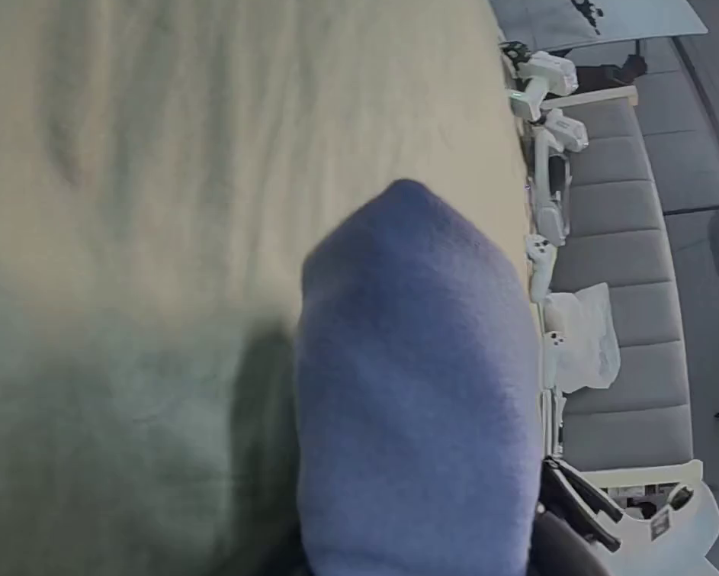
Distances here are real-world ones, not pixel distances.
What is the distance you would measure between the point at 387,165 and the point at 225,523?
17.3 cm

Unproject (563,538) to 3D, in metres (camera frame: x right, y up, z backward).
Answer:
(0.039, -0.050, -0.070)

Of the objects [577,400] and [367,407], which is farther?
[577,400]

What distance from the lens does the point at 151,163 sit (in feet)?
0.290

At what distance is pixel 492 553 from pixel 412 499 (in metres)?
0.018

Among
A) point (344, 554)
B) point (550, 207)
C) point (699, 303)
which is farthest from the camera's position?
point (699, 303)

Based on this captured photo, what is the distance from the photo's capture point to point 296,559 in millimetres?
74

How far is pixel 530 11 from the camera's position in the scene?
2641 millimetres

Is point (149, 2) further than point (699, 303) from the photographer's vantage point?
No

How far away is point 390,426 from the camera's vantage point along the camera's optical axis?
0.070 m

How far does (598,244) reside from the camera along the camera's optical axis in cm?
104.1

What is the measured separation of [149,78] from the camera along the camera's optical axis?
8.7 cm

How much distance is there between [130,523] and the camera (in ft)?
0.229

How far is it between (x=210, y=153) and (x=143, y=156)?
0.021 metres

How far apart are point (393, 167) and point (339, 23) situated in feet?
0.253

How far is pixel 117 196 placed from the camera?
79mm

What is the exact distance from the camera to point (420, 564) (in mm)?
64

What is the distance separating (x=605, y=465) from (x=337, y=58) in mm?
1083

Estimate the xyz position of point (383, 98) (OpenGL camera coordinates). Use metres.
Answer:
(0.010, 0.099, -0.213)

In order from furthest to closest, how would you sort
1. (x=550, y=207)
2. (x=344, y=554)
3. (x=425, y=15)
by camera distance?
(x=550, y=207), (x=425, y=15), (x=344, y=554)

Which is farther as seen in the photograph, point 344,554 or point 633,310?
point 633,310

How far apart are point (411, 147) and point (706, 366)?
5.960 m

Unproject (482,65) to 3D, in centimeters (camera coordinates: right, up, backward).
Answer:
(17.4, 33.6, -57.6)
